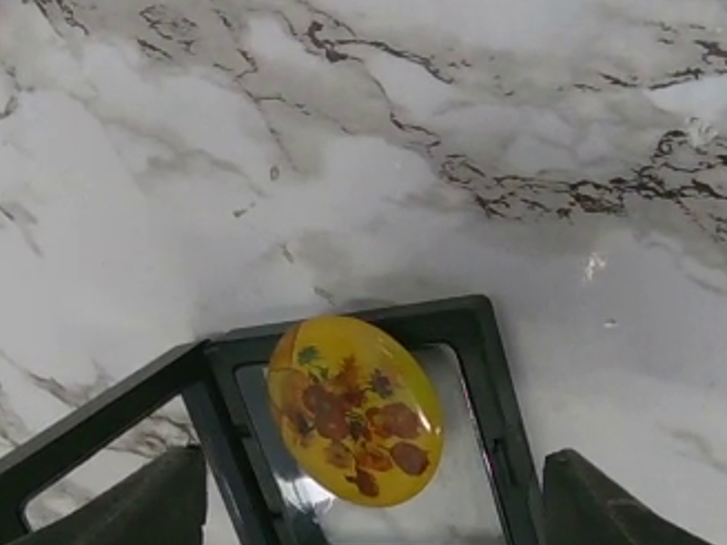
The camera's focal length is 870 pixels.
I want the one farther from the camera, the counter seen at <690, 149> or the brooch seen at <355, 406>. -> The brooch
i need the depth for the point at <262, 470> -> Approx. 213 mm
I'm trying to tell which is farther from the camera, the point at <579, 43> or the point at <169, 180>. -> The point at <169, 180>
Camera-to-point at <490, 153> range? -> Approx. 166 mm
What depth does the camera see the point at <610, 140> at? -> Approx. 155 mm
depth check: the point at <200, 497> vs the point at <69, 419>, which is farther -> The point at <69, 419>
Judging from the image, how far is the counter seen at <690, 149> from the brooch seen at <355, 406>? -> Approx. 82 mm
